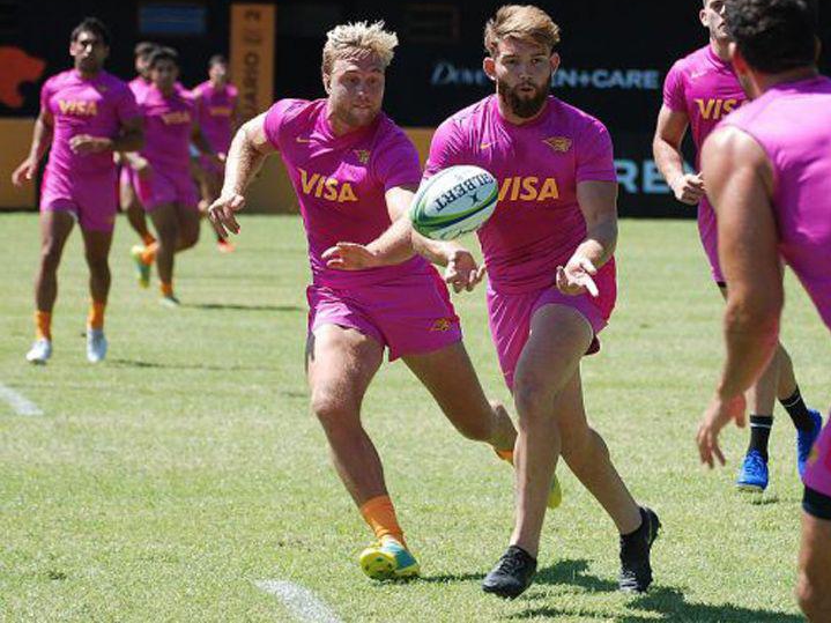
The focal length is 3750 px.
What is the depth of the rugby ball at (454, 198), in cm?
1350.0
